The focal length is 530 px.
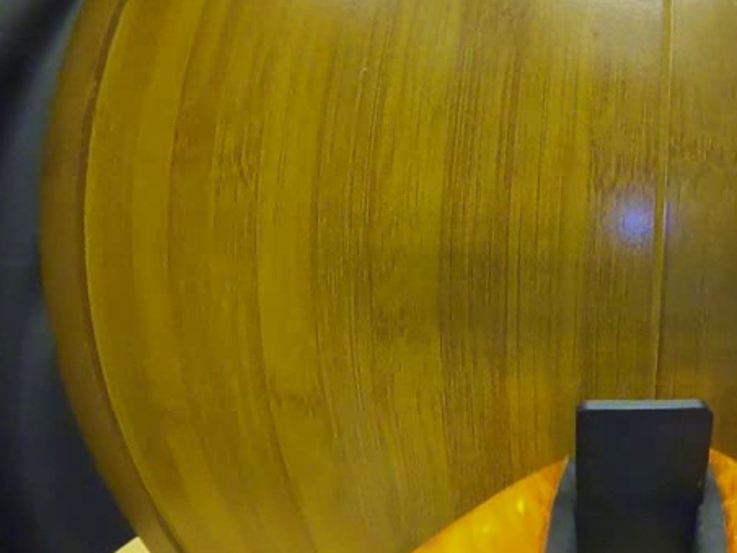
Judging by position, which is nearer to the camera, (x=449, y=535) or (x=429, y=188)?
(x=449, y=535)

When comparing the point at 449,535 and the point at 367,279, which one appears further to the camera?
the point at 367,279

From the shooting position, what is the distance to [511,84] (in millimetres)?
121

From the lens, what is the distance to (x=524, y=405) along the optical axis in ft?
0.426

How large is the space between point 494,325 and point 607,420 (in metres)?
0.043

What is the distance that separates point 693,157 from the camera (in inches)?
4.18

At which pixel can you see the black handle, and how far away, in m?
(639, 534), 0.094 m

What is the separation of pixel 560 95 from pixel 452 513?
5.39 inches

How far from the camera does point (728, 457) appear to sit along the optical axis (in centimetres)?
10.4

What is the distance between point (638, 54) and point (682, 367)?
3.73 inches

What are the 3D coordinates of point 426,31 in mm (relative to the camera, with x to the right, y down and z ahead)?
(10, -73, 127)

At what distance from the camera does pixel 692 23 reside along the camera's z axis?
101 millimetres

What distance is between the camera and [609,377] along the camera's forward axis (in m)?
0.121

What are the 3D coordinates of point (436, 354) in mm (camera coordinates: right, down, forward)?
(17, 23, 136)

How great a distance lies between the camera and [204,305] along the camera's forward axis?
16.1cm

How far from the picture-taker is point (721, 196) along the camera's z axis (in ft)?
0.343

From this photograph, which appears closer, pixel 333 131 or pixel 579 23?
pixel 579 23

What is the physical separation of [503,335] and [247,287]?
7.6 cm
